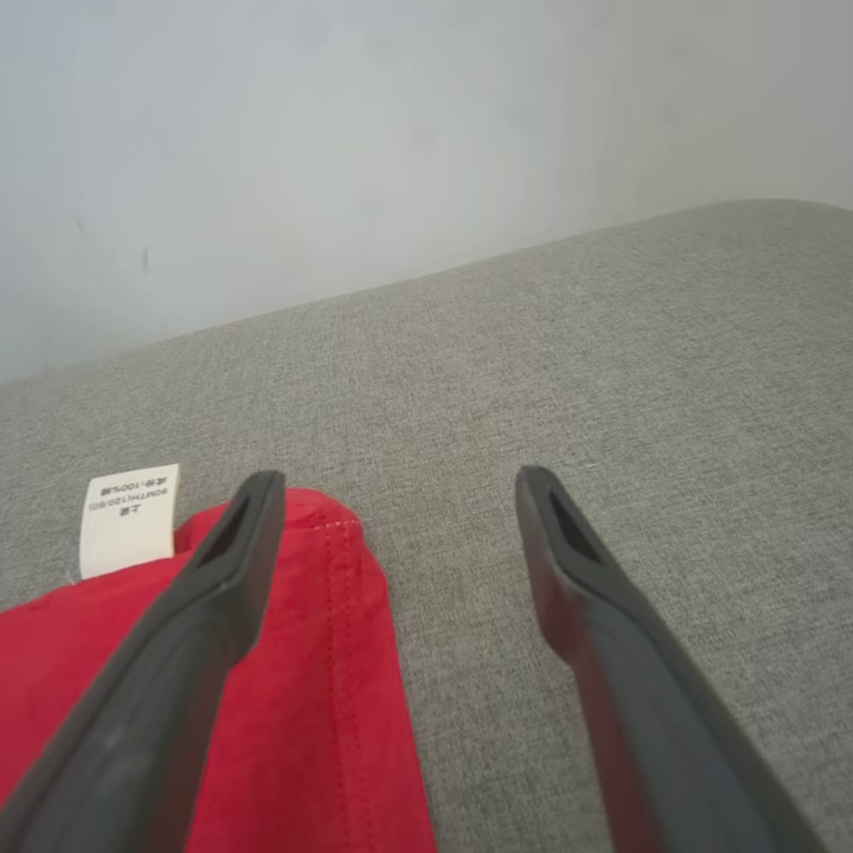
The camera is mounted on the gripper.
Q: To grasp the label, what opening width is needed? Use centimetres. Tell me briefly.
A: About 2.5 centimeters.
